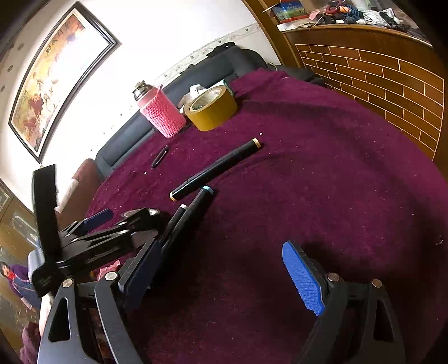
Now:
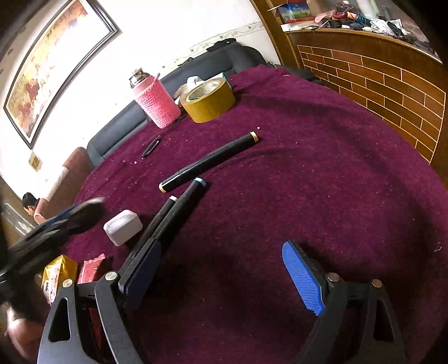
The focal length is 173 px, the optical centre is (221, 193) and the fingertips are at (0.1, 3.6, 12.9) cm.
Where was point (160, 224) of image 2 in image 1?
[172, 231]
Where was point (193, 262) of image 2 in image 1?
[202, 265]
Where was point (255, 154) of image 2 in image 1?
[258, 160]
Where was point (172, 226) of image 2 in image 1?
[183, 233]
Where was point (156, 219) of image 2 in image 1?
[169, 227]
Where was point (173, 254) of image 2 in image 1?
[184, 259]
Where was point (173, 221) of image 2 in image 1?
[183, 229]
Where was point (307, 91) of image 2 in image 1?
[306, 93]
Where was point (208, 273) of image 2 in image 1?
[216, 274]
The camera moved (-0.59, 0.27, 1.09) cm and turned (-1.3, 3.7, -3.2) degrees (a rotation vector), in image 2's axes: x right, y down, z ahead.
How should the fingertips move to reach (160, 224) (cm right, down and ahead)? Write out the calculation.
Same point in image 1: (172, 231)
Lens distortion: small
Without the rotation = (172, 231) rotated by (1.3, -3.7, 3.2) degrees = (158, 225)
Disparity in x = 158 − 160 = -2 px, too small to triangulate
Estimated depth ≈ 18.0 cm
Right of the camera ≈ -6.8 cm
Down from the camera ≈ 3.4 cm
From the fingertips = (right, down, depth) − fingertips = (-6.8, 3.4, 18.0) − (0.1, 3.6, 12.9) = (-6.9, -0.2, 5.1) cm
Between the fingers? no
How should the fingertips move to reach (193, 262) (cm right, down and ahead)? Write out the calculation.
Same point in image 1: (202, 265)
Lens distortion: small
Without the rotation = (202, 265) rotated by (1.3, -3.7, 3.2) degrees = (187, 260)
Disparity in x = 187 − 193 = -6 px, too small to triangulate
Estimated depth ≈ 14.9 cm
Right of the camera ≈ -2.6 cm
Down from the camera ≈ 6.4 cm
From the fingertips = (right, down, depth) − fingertips = (-2.6, 6.4, 14.9) − (0.1, 3.6, 12.9) = (-2.7, 2.8, 2.0) cm
Between the fingers? no
